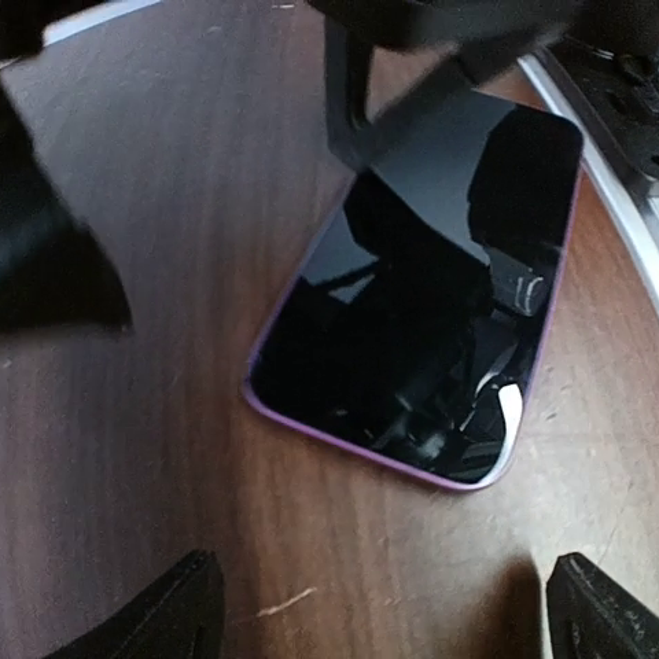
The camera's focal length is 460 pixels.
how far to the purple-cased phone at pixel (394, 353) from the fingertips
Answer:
Something like 2.3 in.
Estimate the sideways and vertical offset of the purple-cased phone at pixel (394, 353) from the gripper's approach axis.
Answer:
You'd move 0.1 in to the right and 1.3 in up.
